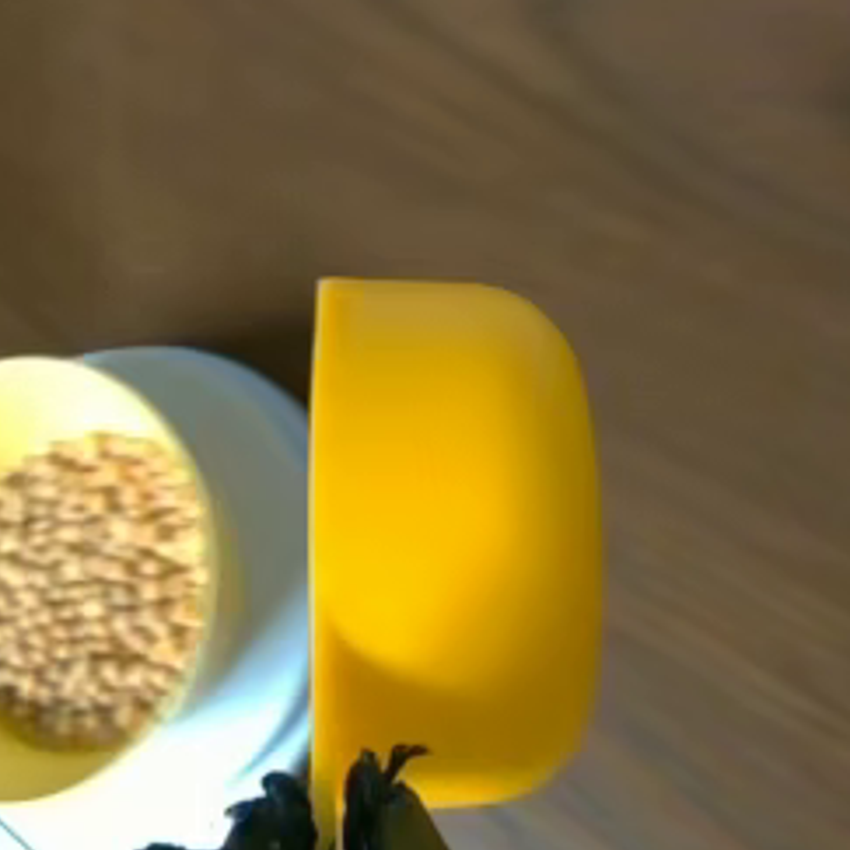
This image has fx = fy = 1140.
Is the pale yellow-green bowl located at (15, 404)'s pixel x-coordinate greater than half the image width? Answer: No
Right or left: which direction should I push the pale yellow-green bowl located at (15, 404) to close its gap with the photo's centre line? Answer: Right
